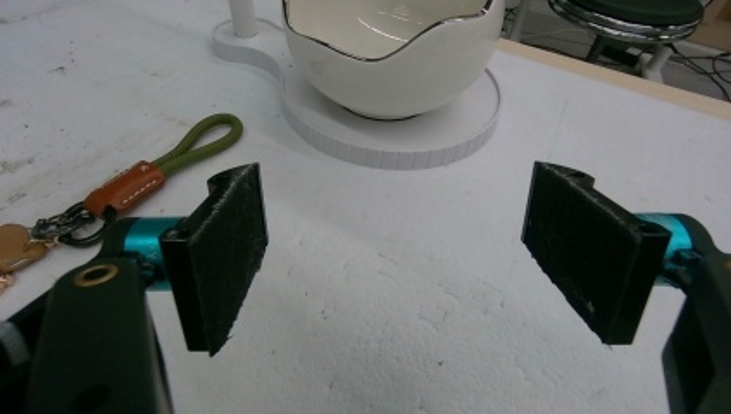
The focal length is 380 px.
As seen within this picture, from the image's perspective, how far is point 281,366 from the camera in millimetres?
158

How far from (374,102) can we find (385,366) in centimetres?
14.2

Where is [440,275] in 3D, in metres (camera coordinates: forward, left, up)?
(0.191, -0.038, -0.035)

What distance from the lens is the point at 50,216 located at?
20.3 centimetres

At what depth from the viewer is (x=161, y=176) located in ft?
0.701

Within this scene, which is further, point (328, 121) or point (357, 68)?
point (328, 121)

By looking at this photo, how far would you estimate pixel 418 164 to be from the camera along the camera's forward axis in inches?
9.43

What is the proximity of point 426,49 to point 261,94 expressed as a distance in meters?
0.149

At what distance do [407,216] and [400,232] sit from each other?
12 millimetres

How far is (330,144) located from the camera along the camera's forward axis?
0.242 meters

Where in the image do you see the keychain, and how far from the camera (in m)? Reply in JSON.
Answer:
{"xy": [130, 192], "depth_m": 0.202}

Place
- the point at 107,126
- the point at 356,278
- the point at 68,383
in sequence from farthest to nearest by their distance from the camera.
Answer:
the point at 107,126 > the point at 356,278 > the point at 68,383

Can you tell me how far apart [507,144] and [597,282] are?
0.199 metres

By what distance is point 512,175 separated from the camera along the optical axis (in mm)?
243

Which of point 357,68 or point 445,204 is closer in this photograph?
point 357,68

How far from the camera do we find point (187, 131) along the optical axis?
25.5 centimetres

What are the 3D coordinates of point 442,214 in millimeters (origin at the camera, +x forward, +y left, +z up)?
(217, -45, -5)

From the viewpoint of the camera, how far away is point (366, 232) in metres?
0.207
